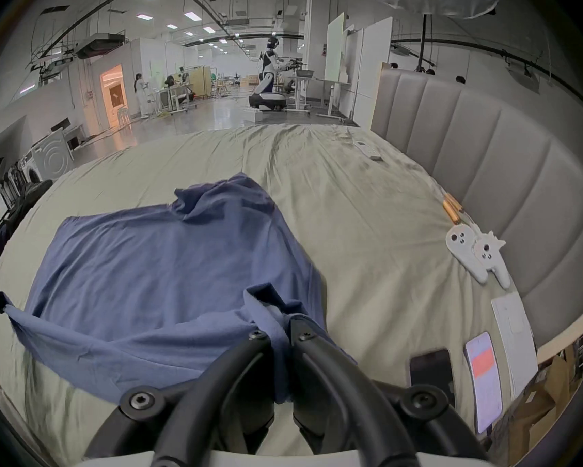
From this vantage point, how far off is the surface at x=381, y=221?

36.0 cm

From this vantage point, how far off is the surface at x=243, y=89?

511.4 cm

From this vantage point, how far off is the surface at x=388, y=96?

65.5 cm

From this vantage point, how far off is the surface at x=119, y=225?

30.5 cm

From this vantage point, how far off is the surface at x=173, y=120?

335.4 cm

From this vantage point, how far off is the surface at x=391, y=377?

16.8 cm

